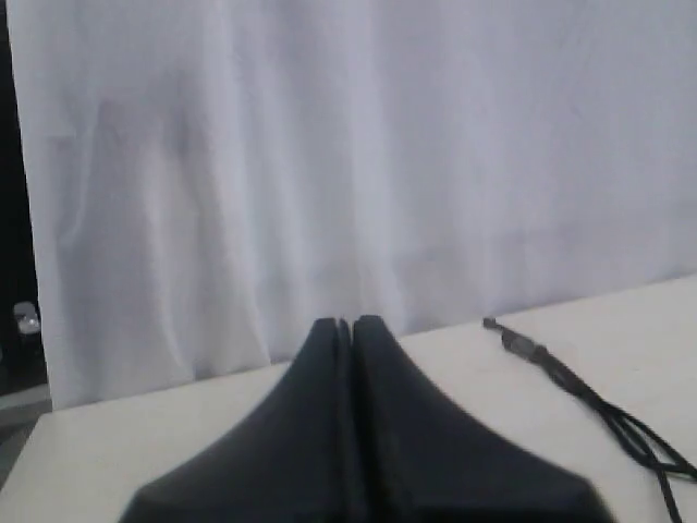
From where the picture was taken, point x=57, y=172 is about 0.626 m away.
From the viewpoint of this photo, point x=154, y=364 is 0.689 m away.
The offset in depth of point x=383, y=232 relative to point x=676, y=364 is 0.118 m.
Checking point x=520, y=244 against point x=333, y=25, the farther from the camera turns out to be point x=520, y=244.
Point x=390, y=74 is at a depth of 0.701 m.
